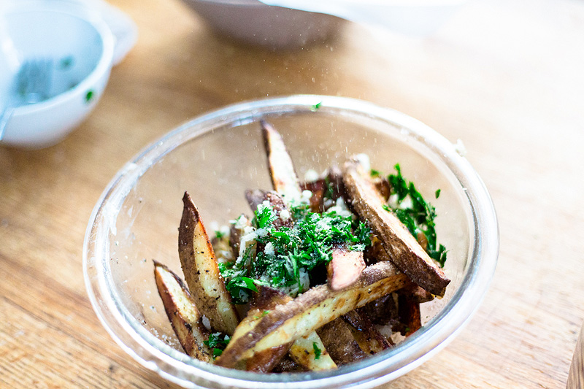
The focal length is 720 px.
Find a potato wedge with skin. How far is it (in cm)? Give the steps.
Position in the image: (312, 312)
Edges: (216, 361), (400, 272)
Size in pixels = √((400 − 216)² + (361 − 272)²) = 204 px
True size ≈ 9.5 cm
Distance from the camera = focal length × true size ÷ size in pixels = 720 × 9.5 ÷ 204 = 33.5 cm
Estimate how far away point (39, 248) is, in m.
0.465
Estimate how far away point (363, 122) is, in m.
0.446
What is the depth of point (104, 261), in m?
0.381
